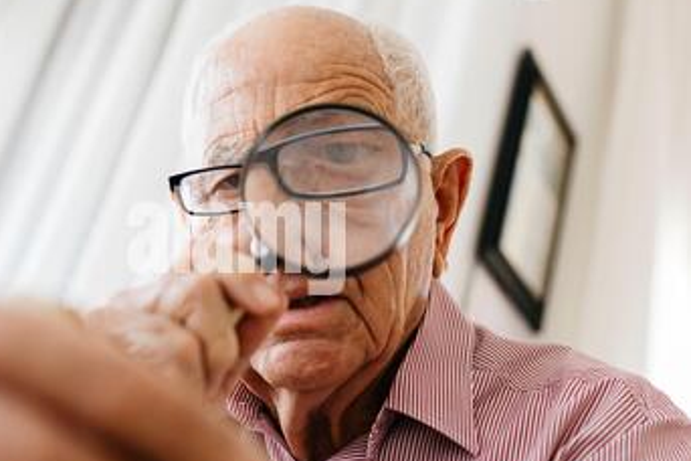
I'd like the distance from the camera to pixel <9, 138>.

Approx. 111.9 cm.

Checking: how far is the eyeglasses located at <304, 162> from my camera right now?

Approx. 76.7 cm.

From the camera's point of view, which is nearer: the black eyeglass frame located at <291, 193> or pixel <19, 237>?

The black eyeglass frame located at <291, 193>.

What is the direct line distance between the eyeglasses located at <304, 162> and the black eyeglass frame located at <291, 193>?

Approx. 2.3 cm.

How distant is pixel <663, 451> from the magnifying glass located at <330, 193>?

Approx. 21.7 cm.

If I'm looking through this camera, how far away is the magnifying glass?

Approx. 76.7 cm.

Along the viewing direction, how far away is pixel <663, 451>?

Approx. 76.3 cm.

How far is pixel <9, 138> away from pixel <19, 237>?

Approx. 7.5 cm.

